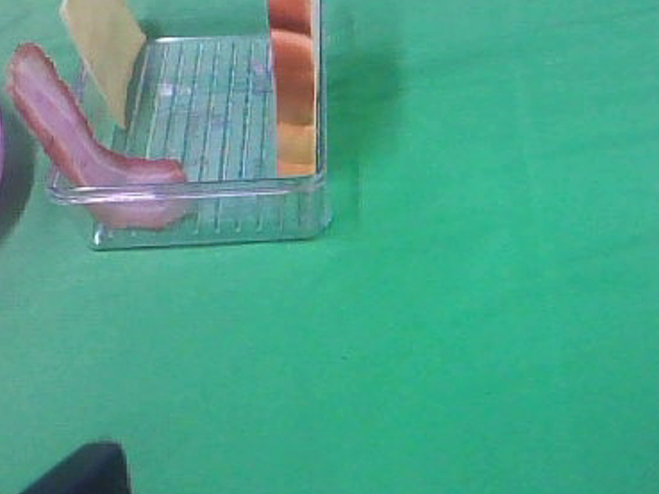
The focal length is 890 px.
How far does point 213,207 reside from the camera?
0.46m

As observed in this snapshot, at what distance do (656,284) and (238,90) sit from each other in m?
0.27

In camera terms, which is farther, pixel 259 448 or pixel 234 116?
pixel 234 116

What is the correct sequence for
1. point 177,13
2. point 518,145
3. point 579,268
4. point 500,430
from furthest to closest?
point 177,13 → point 518,145 → point 579,268 → point 500,430

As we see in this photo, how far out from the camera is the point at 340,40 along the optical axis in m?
0.57

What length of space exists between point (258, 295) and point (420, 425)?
0.11 m

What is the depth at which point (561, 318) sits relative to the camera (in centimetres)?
41.7

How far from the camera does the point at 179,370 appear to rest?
1.366ft

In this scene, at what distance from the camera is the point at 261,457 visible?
38.4 cm

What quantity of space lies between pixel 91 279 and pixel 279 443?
136mm

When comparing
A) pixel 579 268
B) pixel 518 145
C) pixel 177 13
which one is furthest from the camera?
pixel 177 13

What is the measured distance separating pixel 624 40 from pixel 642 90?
0.05 metres

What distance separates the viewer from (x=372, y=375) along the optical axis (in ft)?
1.33

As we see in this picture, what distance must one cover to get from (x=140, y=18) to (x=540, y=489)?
15.60 inches

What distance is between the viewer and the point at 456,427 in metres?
0.38

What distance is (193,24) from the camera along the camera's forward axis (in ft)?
1.92

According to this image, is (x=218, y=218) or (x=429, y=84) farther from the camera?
(x=429, y=84)

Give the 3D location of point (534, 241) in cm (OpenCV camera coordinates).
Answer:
(10.5, -0.3, 44.8)

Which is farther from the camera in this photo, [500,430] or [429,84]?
[429,84]

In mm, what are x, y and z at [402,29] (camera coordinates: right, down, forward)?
(47, -139, 570)

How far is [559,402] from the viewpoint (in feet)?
1.27

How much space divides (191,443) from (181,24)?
302 mm

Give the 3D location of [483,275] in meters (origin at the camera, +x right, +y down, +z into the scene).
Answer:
(0.076, 0.014, 0.437)
